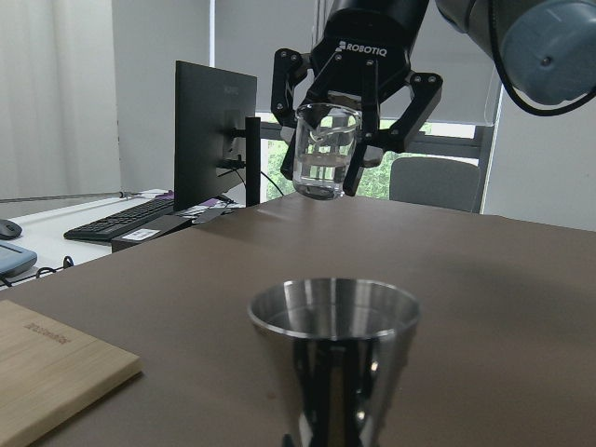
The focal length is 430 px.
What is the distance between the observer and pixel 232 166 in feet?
3.962

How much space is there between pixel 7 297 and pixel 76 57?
2082 mm

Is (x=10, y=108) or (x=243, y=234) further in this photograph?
(x=10, y=108)

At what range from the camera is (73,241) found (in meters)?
1.120

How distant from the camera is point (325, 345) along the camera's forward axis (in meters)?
0.125

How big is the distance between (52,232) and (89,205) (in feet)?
1.022

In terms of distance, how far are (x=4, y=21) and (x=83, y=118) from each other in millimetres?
637

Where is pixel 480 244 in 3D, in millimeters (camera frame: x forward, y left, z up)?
(944, -395, -40)

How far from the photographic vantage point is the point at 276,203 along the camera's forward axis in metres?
1.226

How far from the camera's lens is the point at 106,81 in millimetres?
2237

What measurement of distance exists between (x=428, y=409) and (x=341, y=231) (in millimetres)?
586

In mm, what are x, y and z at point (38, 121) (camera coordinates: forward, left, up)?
(2353, 1416, 570)

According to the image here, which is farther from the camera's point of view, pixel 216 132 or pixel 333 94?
pixel 216 132

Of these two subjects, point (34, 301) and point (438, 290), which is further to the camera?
point (438, 290)

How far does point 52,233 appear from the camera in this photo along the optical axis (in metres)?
1.179

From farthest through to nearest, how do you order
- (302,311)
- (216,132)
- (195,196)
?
(216,132) → (195,196) → (302,311)

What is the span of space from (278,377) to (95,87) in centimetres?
251.5

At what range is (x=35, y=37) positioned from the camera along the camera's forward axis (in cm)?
224.4

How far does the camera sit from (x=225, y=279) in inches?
27.30

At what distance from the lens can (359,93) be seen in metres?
0.336

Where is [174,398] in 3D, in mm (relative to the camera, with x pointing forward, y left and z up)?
(419, 120, -167)

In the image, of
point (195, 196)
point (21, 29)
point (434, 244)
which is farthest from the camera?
point (21, 29)

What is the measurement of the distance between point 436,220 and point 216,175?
0.585 metres
